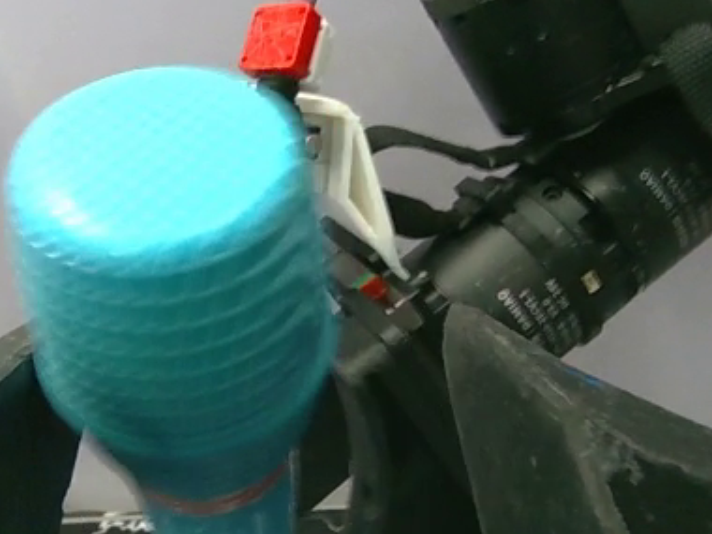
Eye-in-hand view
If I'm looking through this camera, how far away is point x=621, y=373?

around 0.609 meters

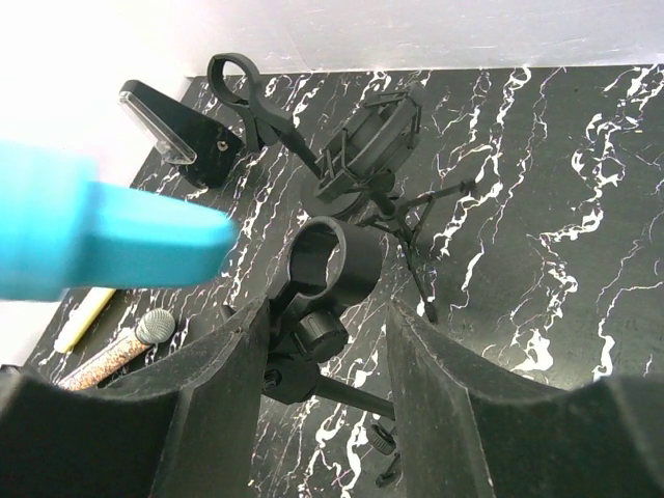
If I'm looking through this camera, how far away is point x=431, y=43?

around 0.569 meters

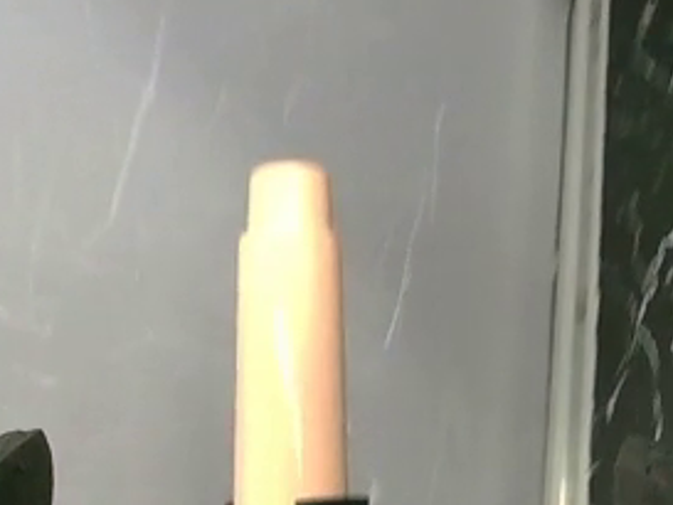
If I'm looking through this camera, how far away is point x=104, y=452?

around 0.381 meters

